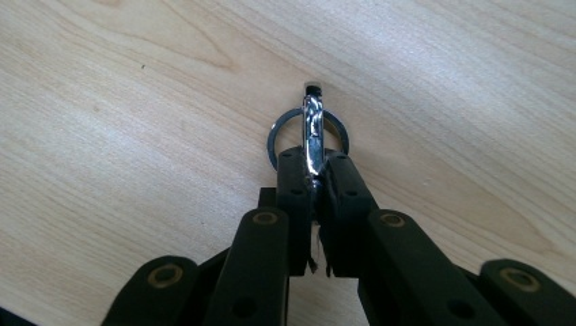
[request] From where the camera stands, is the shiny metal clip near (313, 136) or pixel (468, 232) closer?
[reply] In this photo, of the shiny metal clip near (313, 136) and pixel (468, 232), the one closer to the camera is the shiny metal clip near (313, 136).
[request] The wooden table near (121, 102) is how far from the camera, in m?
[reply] From where the picture was taken, the wooden table near (121, 102) is about 0.113 m away.
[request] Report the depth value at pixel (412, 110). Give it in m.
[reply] The estimated depth of pixel (412, 110) from the camera is 0.110 m.
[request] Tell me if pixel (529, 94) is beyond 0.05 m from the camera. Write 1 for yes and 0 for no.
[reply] 1
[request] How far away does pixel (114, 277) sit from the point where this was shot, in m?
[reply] From where the picture was taken, pixel (114, 277) is about 0.122 m away.
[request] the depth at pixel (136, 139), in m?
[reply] Pixel (136, 139) is at a depth of 0.114 m.
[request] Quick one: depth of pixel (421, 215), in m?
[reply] Pixel (421, 215) has a depth from the camera of 0.116 m.
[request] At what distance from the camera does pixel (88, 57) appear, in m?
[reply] The camera depth at pixel (88, 57) is 0.112 m.
